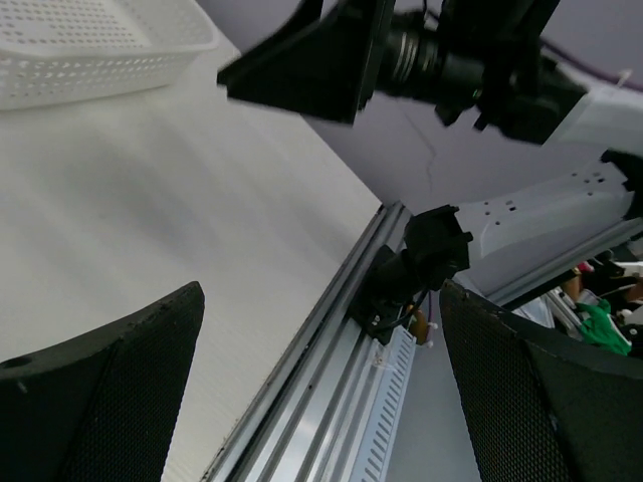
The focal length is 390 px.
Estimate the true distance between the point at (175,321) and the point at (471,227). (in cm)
around 42.9cm

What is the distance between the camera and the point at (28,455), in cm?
around 6.4cm

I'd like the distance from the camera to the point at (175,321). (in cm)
around 12.1cm

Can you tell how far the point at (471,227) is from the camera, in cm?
around 48.2cm

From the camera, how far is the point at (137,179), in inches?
around 15.5in

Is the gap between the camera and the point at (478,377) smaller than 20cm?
yep

